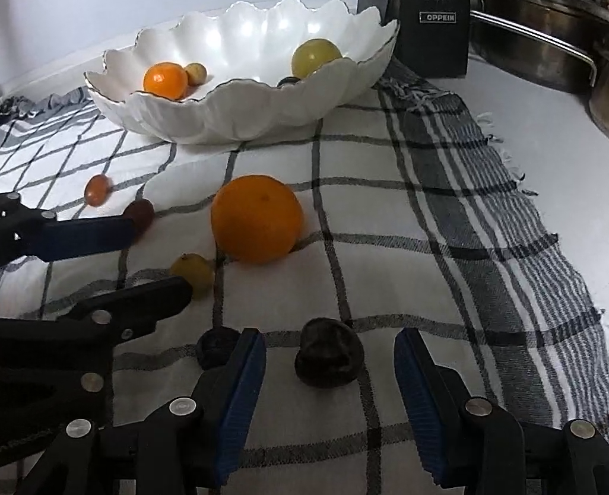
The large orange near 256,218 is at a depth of 0.167 m.
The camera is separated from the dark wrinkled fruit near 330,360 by 0.130 m.
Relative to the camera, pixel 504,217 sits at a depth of 0.191 m.
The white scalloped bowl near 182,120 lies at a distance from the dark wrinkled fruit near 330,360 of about 0.170 m.
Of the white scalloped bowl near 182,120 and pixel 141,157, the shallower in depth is the white scalloped bowl near 182,120.
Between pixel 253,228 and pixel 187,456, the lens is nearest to pixel 187,456.
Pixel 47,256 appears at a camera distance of 0.135 m.
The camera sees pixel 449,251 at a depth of 0.182 m.
